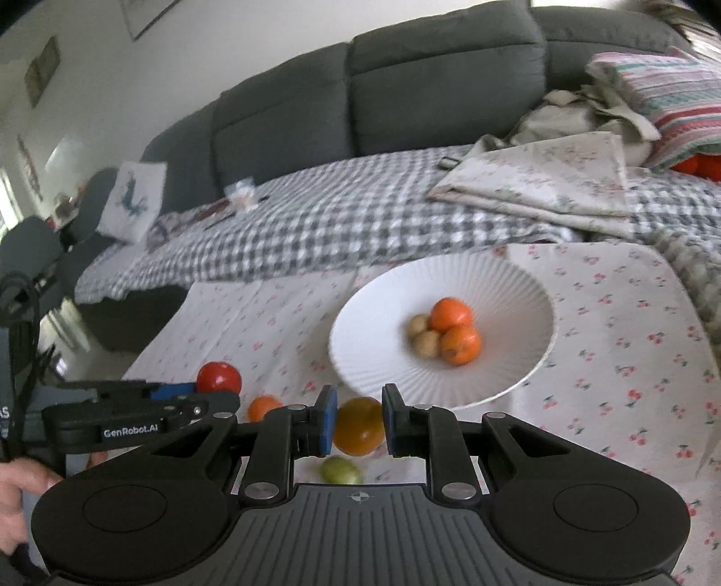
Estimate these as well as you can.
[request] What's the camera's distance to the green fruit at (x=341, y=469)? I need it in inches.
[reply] Somewhere near 9.1 inches.
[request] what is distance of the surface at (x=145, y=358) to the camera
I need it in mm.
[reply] Around 499 millimeters.
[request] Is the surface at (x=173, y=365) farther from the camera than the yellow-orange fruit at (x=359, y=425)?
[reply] yep
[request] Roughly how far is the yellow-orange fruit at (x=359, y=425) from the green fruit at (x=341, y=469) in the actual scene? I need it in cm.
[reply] roughly 12.7 centimeters
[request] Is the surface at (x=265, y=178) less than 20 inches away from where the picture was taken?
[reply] nope
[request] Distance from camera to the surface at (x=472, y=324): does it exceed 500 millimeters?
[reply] nope
